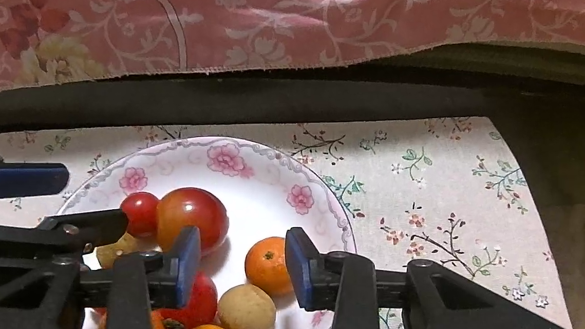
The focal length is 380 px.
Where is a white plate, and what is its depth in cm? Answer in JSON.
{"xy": [238, 161], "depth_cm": 24.3}
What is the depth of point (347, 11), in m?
0.227
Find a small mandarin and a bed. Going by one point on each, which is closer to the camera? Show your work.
Small mandarin: at (268, 266), depth: about 18.0 cm
Bed: at (238, 6), depth: about 24.5 cm
Depths: 18.0 < 24.5
Closer: small mandarin
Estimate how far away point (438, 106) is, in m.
0.264
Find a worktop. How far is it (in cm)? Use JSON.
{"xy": [443, 191], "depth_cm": 22.8}
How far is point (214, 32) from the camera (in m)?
0.255
